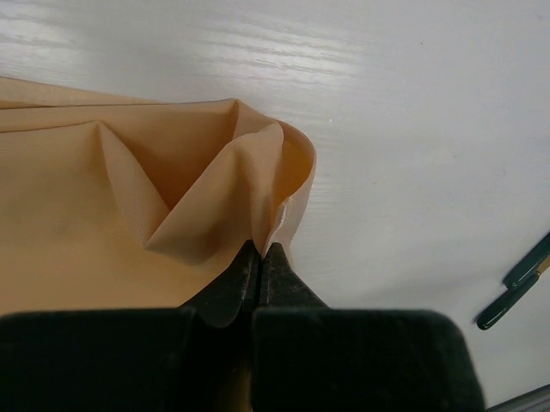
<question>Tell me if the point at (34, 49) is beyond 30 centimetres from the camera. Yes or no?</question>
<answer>No.</answer>
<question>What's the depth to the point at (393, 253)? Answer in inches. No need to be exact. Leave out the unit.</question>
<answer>10</answer>
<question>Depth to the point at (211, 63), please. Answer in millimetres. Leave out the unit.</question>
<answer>150</answer>
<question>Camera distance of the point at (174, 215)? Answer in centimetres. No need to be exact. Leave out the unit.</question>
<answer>16</answer>
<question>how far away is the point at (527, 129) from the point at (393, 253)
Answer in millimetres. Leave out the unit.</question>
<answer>140</answer>
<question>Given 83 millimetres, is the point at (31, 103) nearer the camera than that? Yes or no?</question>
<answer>No.</answer>
